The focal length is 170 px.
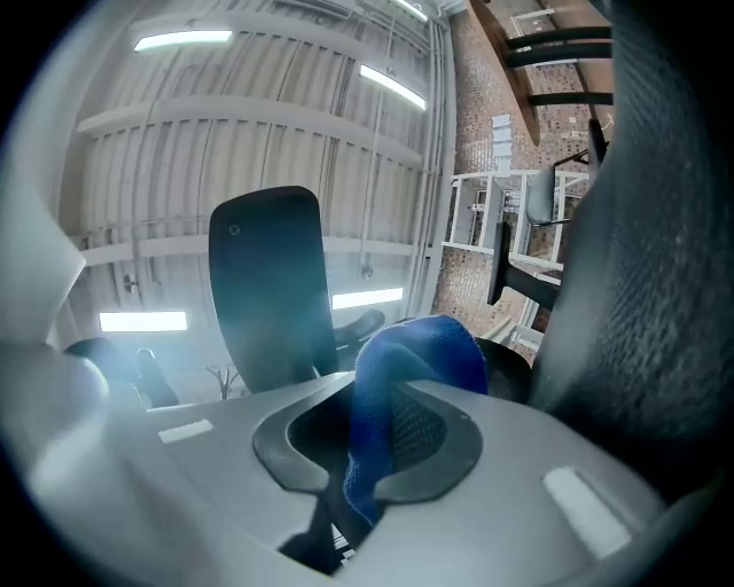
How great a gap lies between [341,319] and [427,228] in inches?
88.34

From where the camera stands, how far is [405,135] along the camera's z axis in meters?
2.396

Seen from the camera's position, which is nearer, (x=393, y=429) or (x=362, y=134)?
(x=393, y=429)

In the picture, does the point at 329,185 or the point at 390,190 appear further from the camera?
the point at 390,190

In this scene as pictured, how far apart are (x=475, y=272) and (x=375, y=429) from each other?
304.6 centimetres

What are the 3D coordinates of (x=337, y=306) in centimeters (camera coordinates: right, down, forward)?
(-41.7, 23.0, 223.9)

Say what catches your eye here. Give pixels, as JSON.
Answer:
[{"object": "blue cloth", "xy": [420, 354]}]

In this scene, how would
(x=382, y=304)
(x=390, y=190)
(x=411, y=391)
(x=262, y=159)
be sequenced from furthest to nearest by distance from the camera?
(x=382, y=304) > (x=390, y=190) > (x=262, y=159) > (x=411, y=391)

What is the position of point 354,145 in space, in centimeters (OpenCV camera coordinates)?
(-22.0, -218.5, 217.2)

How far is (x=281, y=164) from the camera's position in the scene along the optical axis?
1802 millimetres

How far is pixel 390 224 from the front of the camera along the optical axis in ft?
9.604

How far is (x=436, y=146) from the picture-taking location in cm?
251.3

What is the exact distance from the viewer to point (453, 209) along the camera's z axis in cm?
273.3

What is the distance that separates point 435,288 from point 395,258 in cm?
97.2

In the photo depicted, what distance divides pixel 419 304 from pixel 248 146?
3.866m

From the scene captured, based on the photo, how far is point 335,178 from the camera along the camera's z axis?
87.66 inches

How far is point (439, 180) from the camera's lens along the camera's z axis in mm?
2808

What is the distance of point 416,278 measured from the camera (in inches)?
127.65
